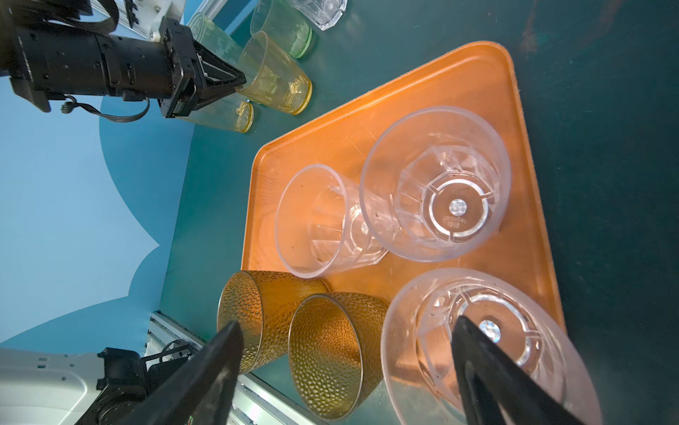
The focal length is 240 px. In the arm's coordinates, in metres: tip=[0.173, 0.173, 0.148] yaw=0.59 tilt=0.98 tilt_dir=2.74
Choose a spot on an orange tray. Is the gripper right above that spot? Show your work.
Orange tray: pixel (470, 78)
Spot straight below the gripper: (400, 313)
Offset right in the picture ≈ 0.047 m
Offset up in the picture ≈ 0.182 m
Picture right, in the arm's axes = (cos(yaw), sin(yaw)) = (cos(0.59), sin(0.59)) = (0.831, 0.556)
Picture up, in the arm's axes = (-sin(yaw), cos(yaw)) = (-0.556, 0.831)
Move = offset right · picture right + offset up · picture up = 0.047 · (0.831, 0.556) + 0.182 · (-0.556, 0.831) = (-0.062, 0.177) m
New position = tip + move = (0.173, 0.173) + (-0.062, 0.177) = (0.111, 0.350) m
Distance to move = √((-0.062)² + 0.177²) = 0.188 m
Lined up (within 0.02 m)? 0.188 ≥ 0.02, so no
